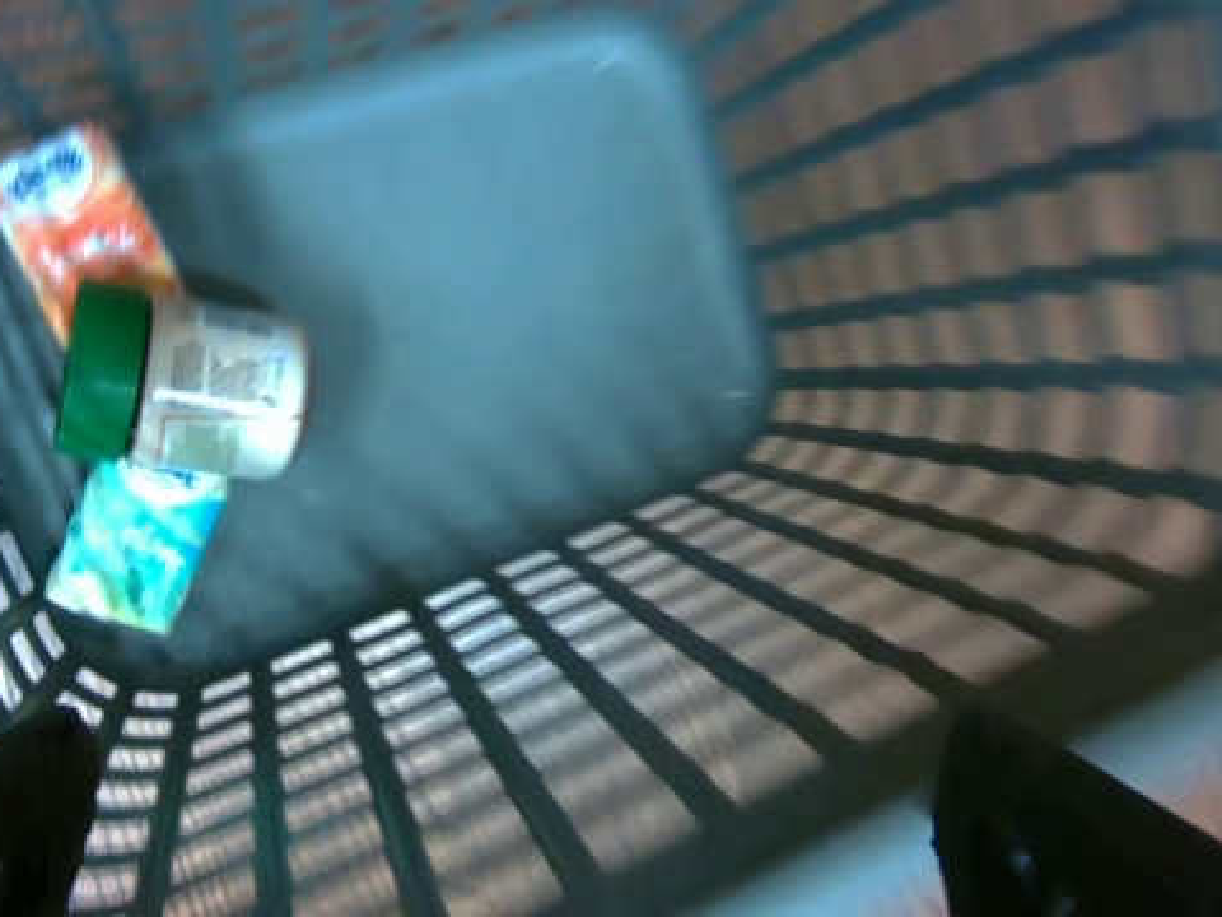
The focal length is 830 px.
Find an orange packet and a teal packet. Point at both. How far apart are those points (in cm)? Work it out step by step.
Orange packet: pixel (75, 220), depth ≈ 31.9 cm
Teal packet: pixel (148, 508), depth ≈ 33.1 cm
Difference across the image ≈ 11.5 cm
Depth difference = 33.1 − 31.9 = 1.2 cm
Total distance = √(difference across the image² + depth difference²) = √(11.5² + 1.2²) = 11.6 cm
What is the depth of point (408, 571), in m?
0.390
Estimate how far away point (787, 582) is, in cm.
29.1
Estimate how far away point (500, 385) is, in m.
0.396
